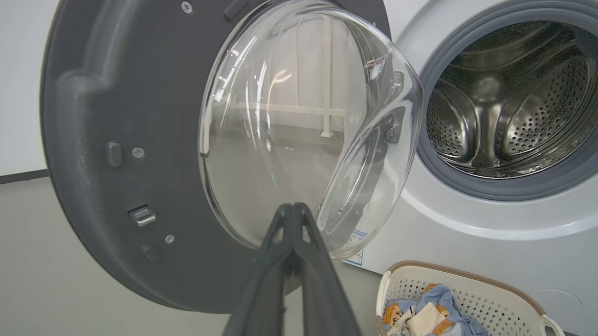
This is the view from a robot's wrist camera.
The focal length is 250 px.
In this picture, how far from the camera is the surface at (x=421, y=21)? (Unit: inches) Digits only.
15.7

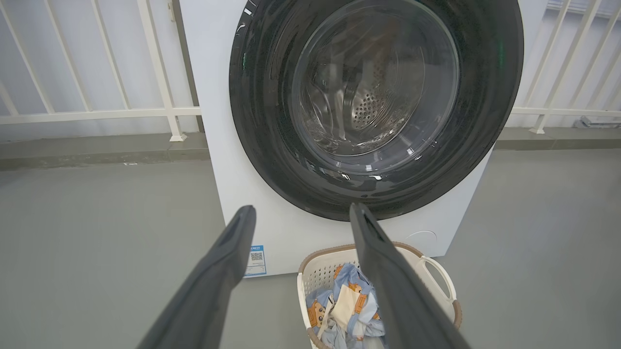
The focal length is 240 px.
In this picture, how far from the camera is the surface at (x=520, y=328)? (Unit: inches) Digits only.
19.8

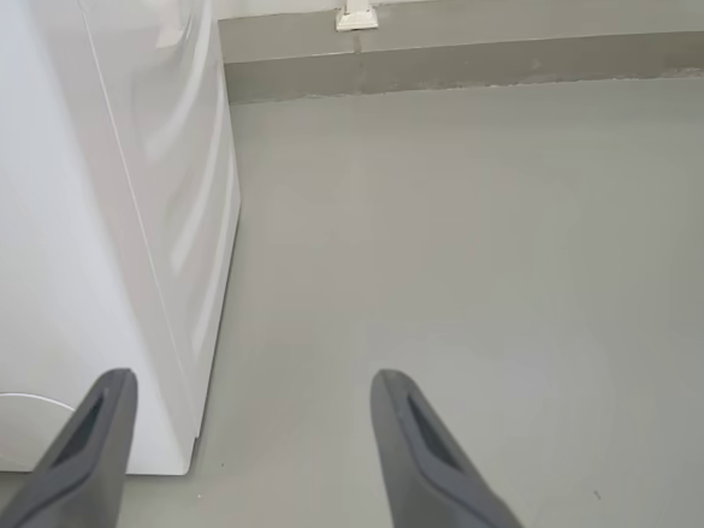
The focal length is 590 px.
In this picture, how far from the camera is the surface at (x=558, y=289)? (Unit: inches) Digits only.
24.9

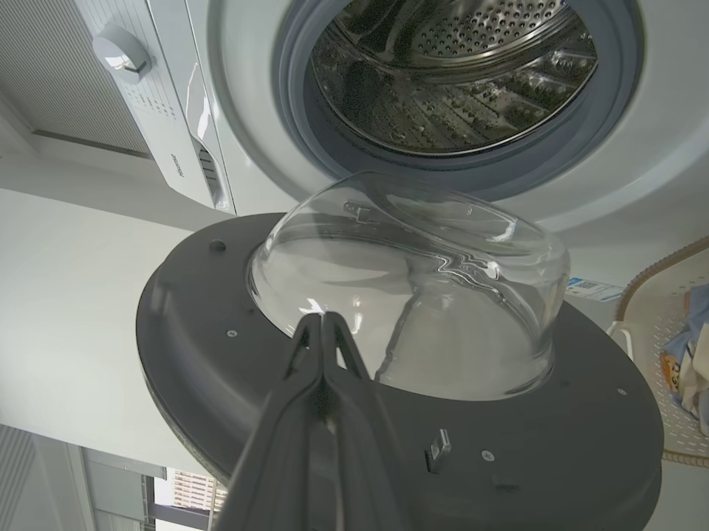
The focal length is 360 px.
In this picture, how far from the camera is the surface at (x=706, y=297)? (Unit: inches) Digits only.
17.2

